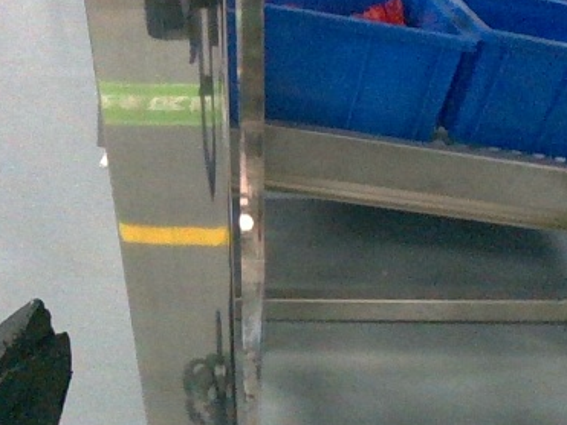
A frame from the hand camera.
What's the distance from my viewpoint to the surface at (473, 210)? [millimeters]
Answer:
924
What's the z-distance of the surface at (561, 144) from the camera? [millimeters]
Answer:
932
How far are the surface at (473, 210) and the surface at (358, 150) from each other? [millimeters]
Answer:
204
